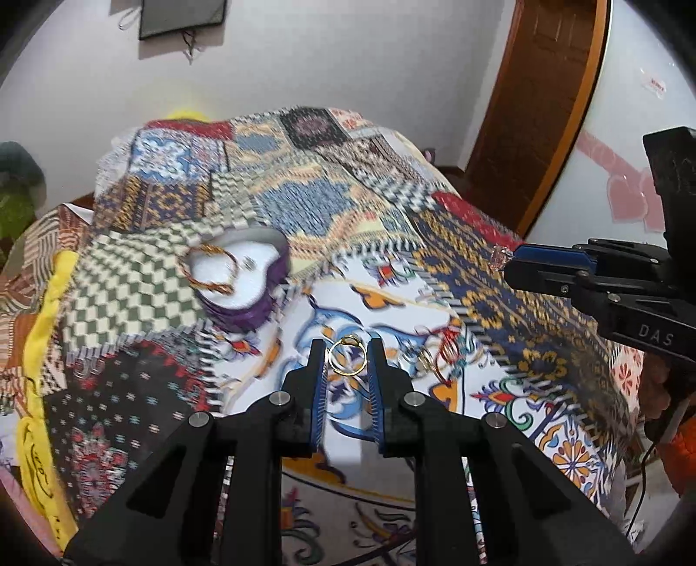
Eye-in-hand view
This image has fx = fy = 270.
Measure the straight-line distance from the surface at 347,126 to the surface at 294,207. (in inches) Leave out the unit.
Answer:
18.3
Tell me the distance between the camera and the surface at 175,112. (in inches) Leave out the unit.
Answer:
35.2
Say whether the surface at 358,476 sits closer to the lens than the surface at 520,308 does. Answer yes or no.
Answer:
yes
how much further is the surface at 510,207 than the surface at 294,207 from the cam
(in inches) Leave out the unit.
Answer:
52.0
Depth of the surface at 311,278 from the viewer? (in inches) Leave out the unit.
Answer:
9.5
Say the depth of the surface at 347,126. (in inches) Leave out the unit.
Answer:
25.5
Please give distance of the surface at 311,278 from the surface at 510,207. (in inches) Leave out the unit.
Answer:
76.0
